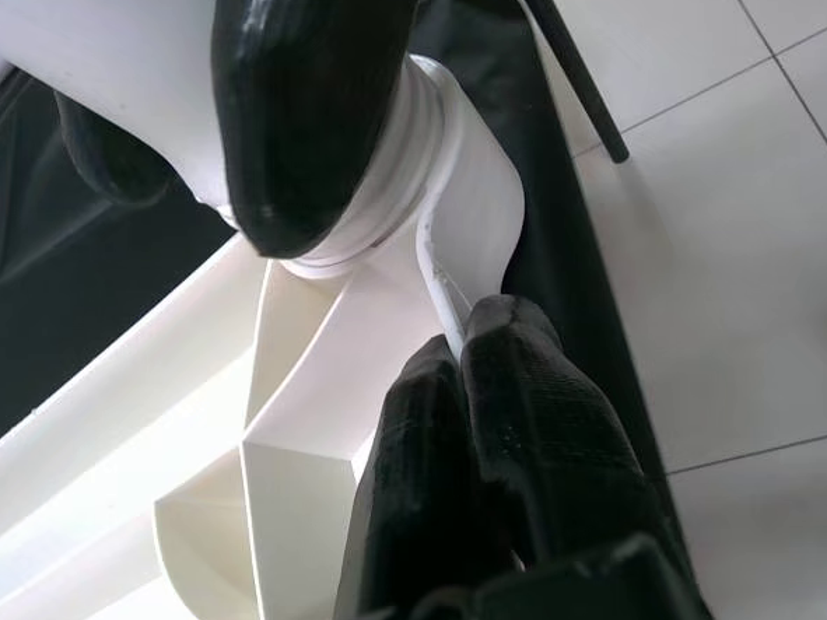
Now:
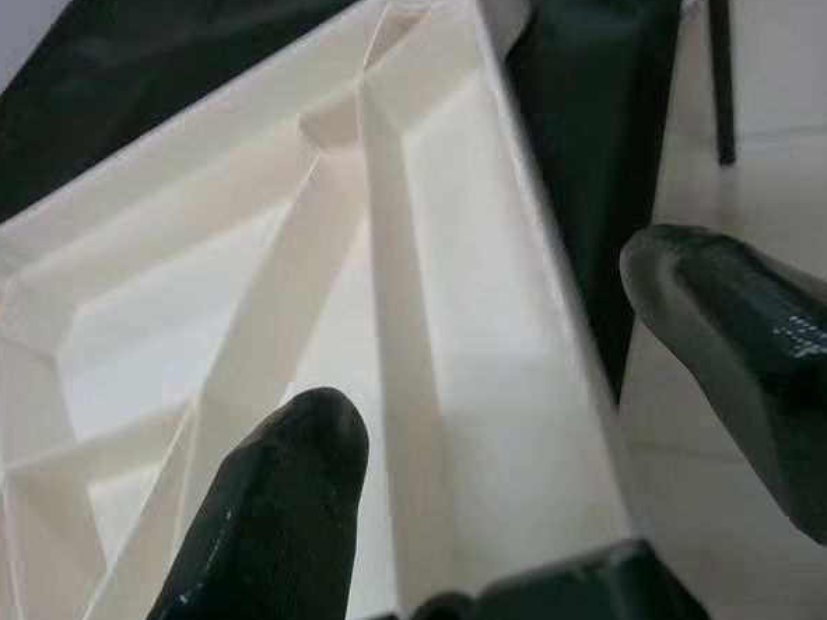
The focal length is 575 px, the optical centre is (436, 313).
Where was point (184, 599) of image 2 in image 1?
on the gripper
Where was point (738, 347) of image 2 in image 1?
on the gripper
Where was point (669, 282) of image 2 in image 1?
on the gripper
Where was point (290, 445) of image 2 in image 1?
on the gripper
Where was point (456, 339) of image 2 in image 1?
out of view
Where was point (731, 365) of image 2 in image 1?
on the gripper
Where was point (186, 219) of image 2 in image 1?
out of view
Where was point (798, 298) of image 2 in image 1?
on the gripper
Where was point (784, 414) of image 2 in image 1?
on the gripper
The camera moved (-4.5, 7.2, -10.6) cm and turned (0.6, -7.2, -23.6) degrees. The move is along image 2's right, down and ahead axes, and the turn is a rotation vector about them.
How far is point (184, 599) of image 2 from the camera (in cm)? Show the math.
In image 1: it moves with the camera, so can't triangulate
Estimated depth ≈ 5.9 cm
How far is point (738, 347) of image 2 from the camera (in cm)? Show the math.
In image 1: it moves with the camera, so can't triangulate
Estimated depth ≈ 6.6 cm
